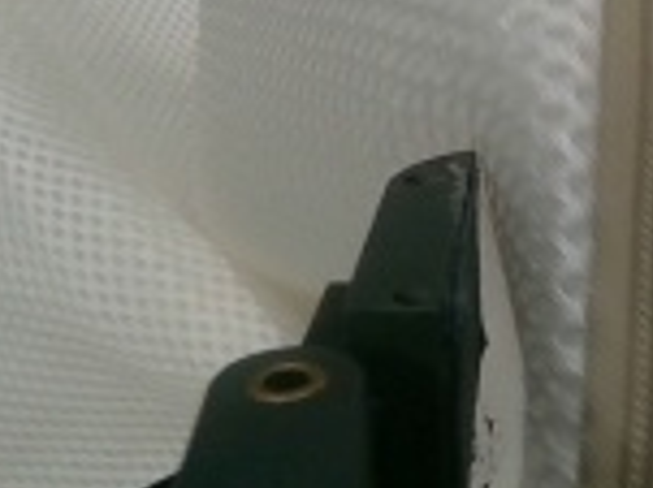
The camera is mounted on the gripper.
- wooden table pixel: no wooden table visible
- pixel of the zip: <637, 118>
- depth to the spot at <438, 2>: 12.7 cm
